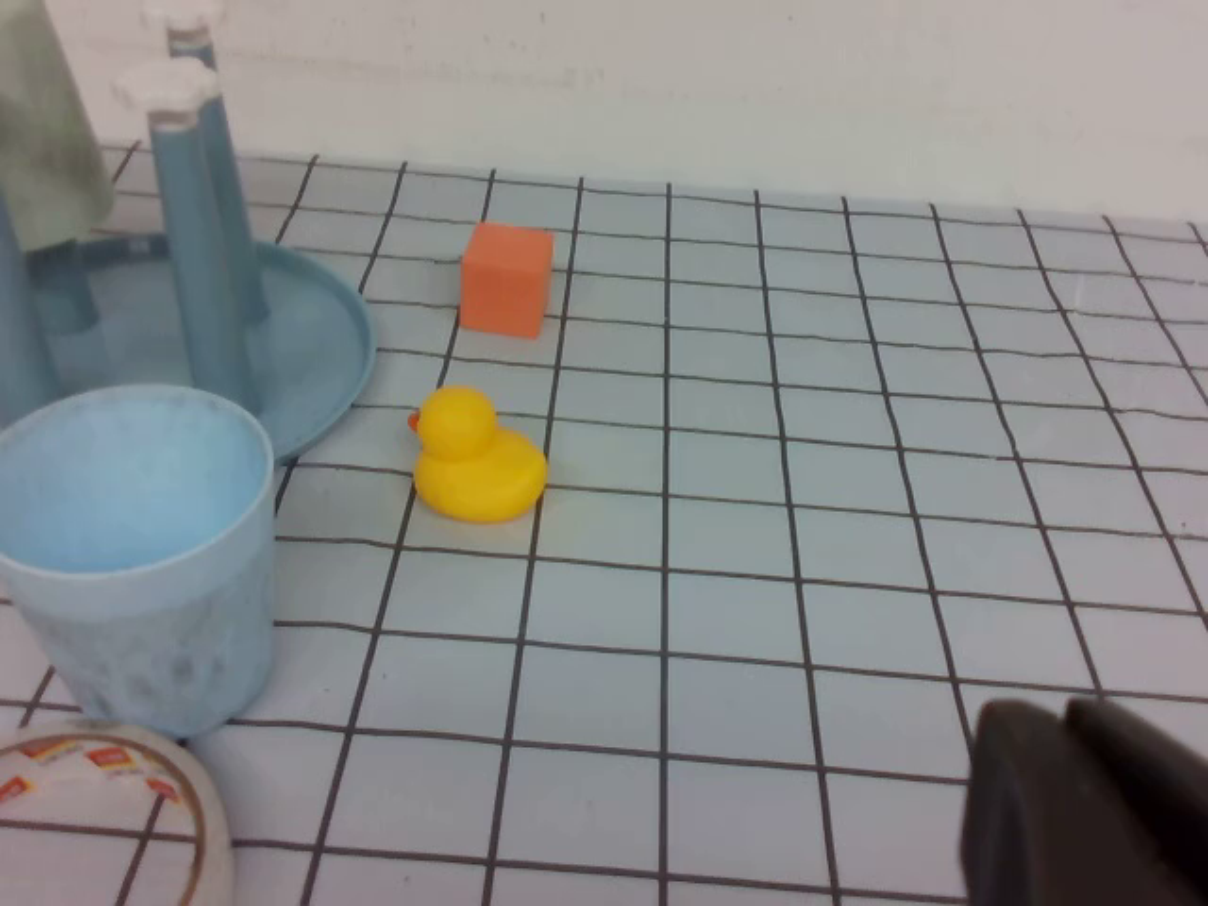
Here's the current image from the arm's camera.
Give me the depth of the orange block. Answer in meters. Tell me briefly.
Maybe 0.454 metres.
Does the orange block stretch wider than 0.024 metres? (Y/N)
Y
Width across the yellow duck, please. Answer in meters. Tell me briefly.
Maybe 0.049 metres.
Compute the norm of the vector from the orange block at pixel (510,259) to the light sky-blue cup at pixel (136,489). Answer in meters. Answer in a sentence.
My estimate is 0.178 metres.
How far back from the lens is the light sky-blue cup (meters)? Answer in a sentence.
The light sky-blue cup sits about 0.339 metres away.
